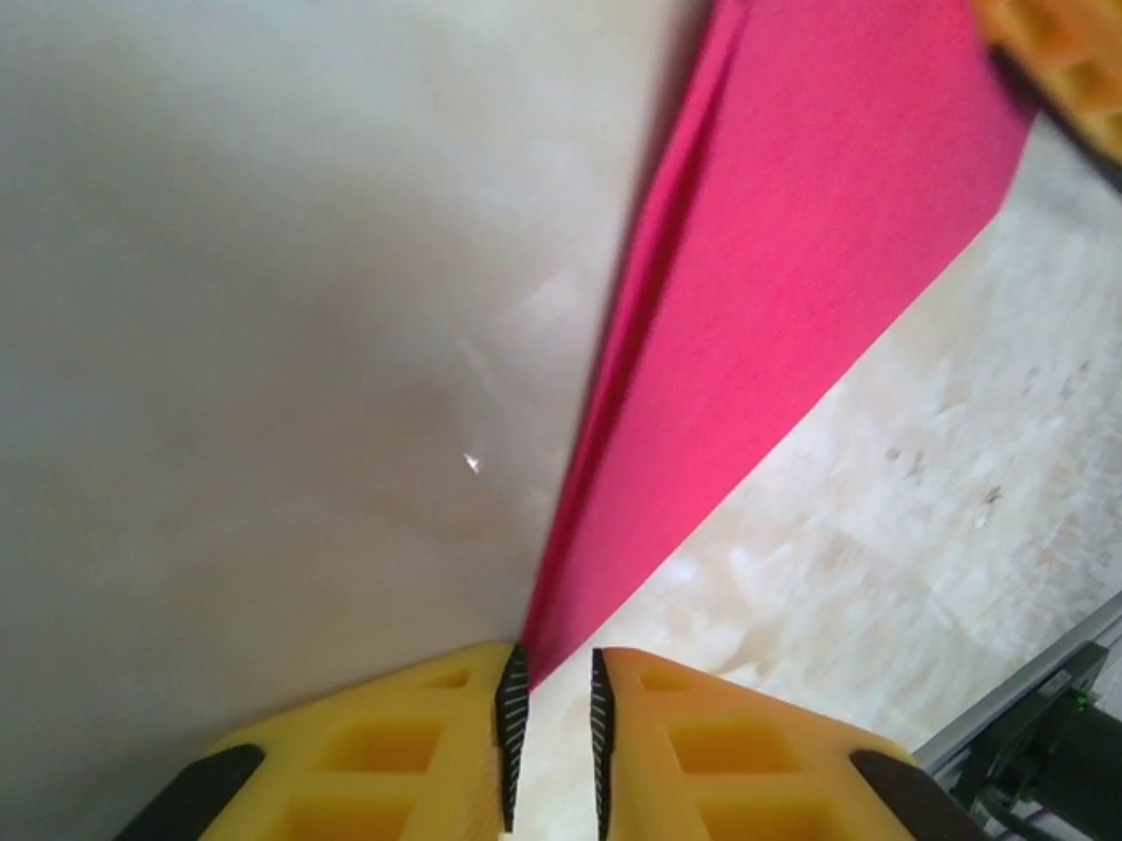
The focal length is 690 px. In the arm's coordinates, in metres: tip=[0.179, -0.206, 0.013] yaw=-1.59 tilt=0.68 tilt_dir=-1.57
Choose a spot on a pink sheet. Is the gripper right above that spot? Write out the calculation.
Pink sheet: at (847, 144)
Where the gripper would land: (538, 662)
Error right in the picture ≈ 0.054 m
Error up in the picture ≈ 0.066 m
Picture right, in the arm's axes = (cos(yaw), sin(yaw)) = (cos(-1.59), sin(-1.59)) = (-0.019, -1.000)
Picture up, in the arm's axes = (-sin(yaw), cos(yaw)) = (1.000, -0.019)
Move = error right · picture right + error up · picture up = 0.054 · (-0.019, -1.000) + 0.066 · (1.000, -0.019) = (0.065, -0.055) m
Goal = tip + move = (0.179, -0.206) + (0.065, -0.055) = (0.244, -0.261) m
Length of the move = √(0.065² + (-0.055)²) = 0.085 m
Lined up (within 0.02 m)? 0.085 ≥ 0.02, so no
